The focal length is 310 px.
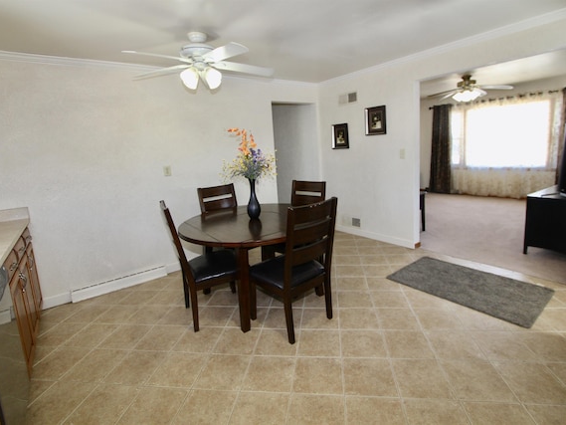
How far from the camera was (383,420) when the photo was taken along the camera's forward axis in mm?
1549

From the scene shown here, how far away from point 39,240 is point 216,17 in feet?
8.25

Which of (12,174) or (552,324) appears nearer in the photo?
(552,324)

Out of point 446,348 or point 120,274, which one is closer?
point 446,348

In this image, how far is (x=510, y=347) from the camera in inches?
79.4

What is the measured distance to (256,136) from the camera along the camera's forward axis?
412cm

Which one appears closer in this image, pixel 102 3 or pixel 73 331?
pixel 102 3

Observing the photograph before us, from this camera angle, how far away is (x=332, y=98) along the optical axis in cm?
457

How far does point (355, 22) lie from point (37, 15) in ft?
7.21

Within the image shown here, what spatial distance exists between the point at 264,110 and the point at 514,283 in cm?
334

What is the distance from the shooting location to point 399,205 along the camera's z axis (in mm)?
4017

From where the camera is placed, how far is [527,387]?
169 cm

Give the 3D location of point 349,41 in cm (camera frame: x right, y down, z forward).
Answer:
(61, -157, 288)

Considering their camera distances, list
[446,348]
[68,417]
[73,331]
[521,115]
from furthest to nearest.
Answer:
[521,115] → [73,331] → [446,348] → [68,417]

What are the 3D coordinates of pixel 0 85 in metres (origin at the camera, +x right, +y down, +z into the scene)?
(-2.36, -1.06, 2.60)

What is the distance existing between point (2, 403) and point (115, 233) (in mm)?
2132

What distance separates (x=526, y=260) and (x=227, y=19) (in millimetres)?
3754

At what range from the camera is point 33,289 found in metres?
2.50

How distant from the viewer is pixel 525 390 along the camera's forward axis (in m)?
1.68

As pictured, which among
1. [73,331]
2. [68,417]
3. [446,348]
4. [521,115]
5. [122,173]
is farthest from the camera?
[521,115]

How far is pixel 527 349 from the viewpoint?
1989 mm

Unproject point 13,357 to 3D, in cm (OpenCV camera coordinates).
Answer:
(-131, 71, 151)

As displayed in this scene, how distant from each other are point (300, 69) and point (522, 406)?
3.62m
